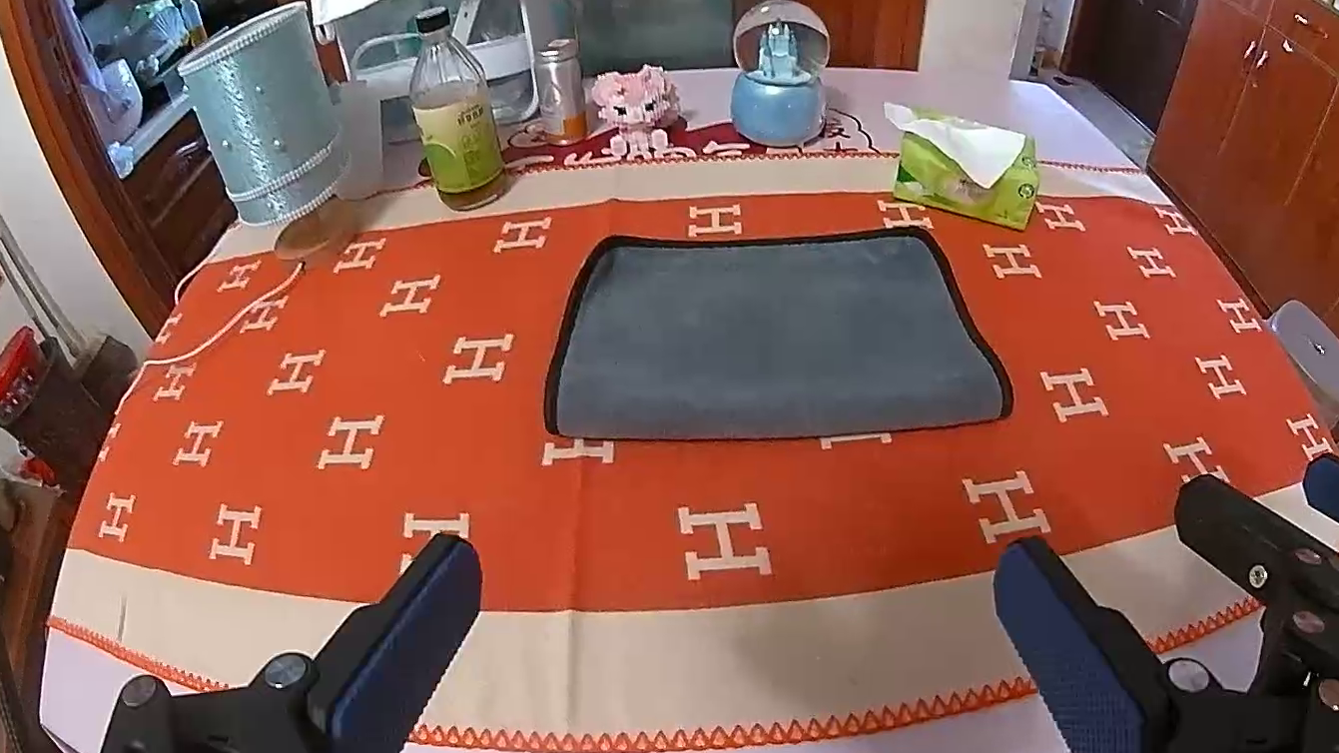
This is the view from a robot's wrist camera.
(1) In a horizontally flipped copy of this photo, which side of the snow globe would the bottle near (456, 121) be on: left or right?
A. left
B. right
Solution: B
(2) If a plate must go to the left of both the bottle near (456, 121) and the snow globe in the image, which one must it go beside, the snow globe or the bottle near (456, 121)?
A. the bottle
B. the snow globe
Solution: A
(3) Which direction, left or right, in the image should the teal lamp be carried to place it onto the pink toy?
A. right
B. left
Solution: A
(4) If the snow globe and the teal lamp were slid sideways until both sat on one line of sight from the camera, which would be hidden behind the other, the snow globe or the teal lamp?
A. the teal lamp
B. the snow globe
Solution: B
